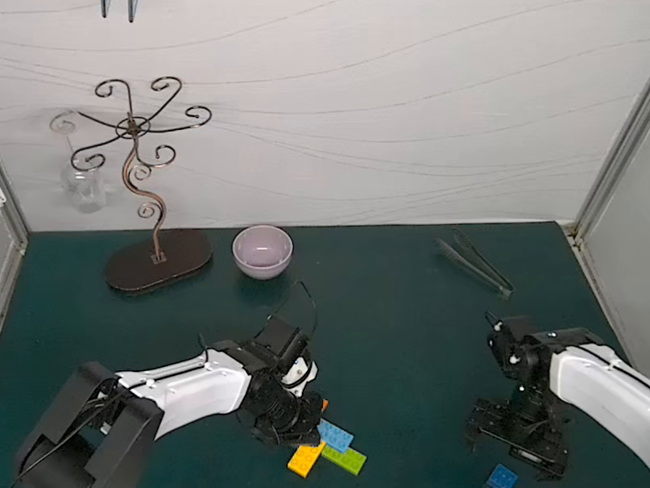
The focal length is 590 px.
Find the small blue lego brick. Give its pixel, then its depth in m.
(502, 479), 0.886 m
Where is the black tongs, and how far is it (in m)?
(489, 274), 1.154 m
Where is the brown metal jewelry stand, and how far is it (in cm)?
(138, 269), 114.3 cm
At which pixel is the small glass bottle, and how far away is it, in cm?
(85, 188), 99.6 cm
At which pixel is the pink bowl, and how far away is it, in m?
(261, 252), 1.159 m
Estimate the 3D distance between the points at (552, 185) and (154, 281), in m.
0.820
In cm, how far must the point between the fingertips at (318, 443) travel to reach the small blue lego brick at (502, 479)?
28.0
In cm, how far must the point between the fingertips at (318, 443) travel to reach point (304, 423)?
10.5
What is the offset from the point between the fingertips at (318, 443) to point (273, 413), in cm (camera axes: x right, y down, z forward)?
-6.8, -7.0, -11.0
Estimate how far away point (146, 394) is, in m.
0.539
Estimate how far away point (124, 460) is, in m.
0.493
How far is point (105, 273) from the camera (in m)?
1.147
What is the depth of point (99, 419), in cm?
55.5
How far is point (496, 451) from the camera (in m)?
0.802
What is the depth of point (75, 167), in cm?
86.9
